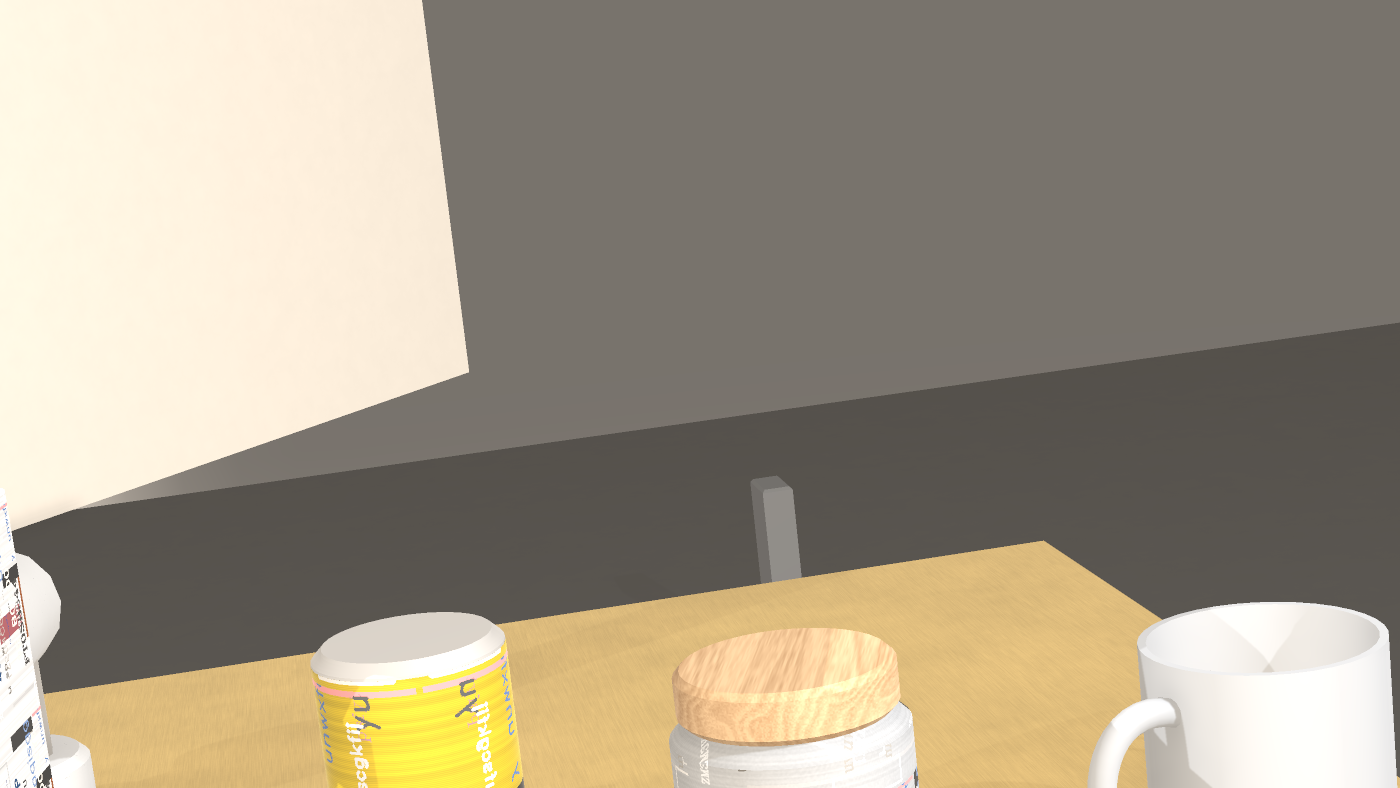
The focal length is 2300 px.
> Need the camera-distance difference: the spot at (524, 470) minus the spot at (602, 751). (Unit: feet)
13
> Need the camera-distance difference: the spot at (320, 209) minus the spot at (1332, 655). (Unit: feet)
16
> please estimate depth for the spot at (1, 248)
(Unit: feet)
16
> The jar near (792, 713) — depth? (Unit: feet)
2
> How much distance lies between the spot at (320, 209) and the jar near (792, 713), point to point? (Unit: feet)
17
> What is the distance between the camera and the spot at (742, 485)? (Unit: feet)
15
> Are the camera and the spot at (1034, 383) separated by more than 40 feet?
no
